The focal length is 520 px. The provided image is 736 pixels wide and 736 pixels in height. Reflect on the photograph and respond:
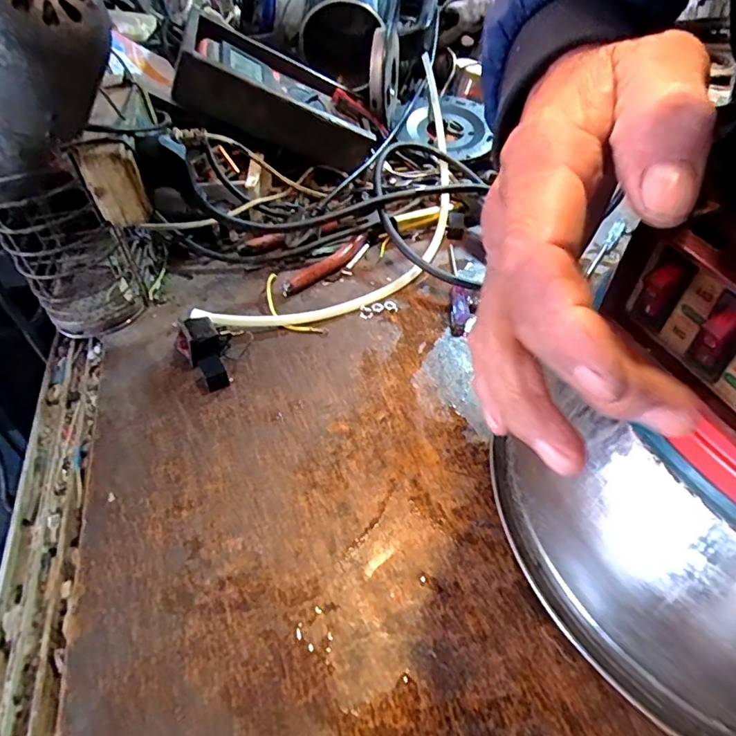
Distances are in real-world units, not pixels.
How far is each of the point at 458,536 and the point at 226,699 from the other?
14.2 cm

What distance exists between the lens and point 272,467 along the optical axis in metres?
0.33

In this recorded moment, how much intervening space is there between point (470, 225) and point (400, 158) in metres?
0.14

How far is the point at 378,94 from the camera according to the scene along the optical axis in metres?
0.58

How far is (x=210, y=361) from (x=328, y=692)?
9.10 inches

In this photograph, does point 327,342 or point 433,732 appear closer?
point 433,732

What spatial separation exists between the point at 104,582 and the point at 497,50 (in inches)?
13.28

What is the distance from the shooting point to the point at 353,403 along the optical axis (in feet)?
1.21

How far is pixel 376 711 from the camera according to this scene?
23.6 cm

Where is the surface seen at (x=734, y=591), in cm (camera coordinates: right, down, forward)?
(13.3, 8.1, 18.9)

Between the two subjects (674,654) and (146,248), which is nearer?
(674,654)

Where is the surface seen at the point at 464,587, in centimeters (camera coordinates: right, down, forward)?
(5.1, 11.7, 27.7)

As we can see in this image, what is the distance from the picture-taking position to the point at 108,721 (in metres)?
0.23

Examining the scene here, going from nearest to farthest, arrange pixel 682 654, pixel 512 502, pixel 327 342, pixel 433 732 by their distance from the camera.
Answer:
pixel 682 654, pixel 433 732, pixel 512 502, pixel 327 342

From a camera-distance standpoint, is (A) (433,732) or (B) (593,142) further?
(A) (433,732)

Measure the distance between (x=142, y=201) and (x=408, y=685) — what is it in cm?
34.4

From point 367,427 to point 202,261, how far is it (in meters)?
0.25

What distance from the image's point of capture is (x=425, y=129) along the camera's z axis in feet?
2.10

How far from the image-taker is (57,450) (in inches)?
13.70

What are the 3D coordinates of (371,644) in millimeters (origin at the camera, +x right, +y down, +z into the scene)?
(2, 135, 255)

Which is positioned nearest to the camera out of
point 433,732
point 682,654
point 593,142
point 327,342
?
point 593,142

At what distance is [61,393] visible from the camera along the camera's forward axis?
38.2 cm

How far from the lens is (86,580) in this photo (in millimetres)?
274
